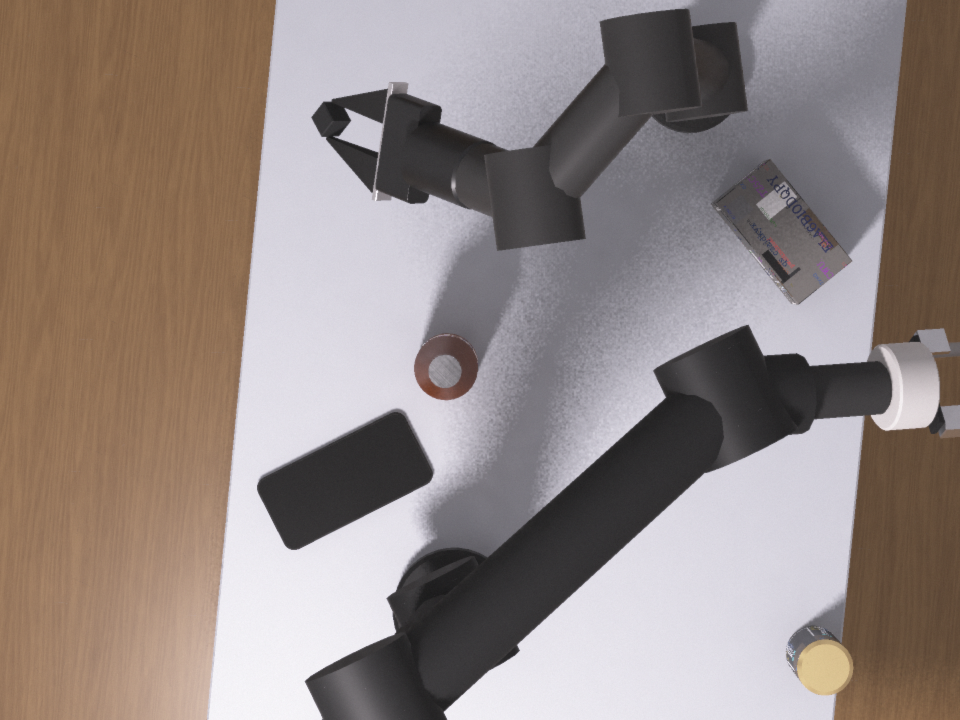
The spot at pixel <379, 506> to the bottle at <446, 366>, how far (feet)?
0.9 feet

What's the distance from my viewpoint to the box at <781, 232> (feet)?
11.2 feet

What's the z-distance of the bottle at <446, 366> from the camera (feet)?
10.7 feet

